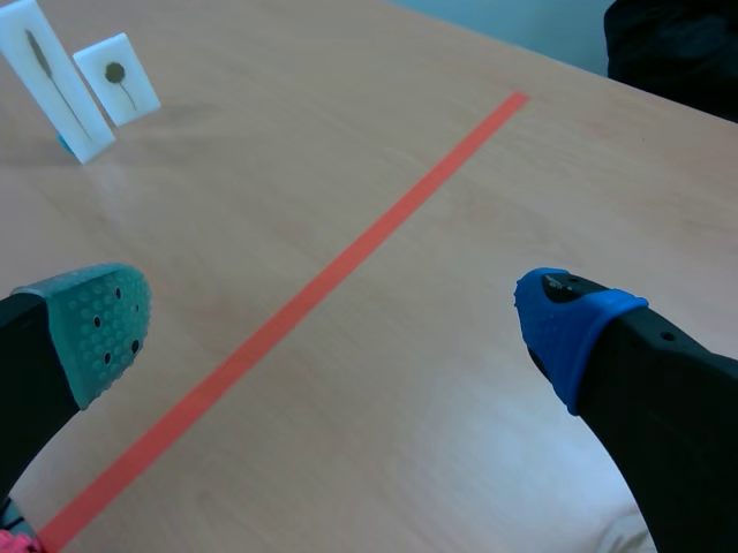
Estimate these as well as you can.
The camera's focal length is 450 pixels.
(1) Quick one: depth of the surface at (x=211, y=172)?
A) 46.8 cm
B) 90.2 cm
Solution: A)
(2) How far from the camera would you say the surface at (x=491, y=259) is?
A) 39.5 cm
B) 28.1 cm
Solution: A)
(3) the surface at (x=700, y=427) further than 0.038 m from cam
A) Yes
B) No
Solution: A)
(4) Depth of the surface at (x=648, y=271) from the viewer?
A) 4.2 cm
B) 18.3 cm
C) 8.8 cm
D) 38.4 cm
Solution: D)
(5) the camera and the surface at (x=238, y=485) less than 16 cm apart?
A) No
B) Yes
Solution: A)
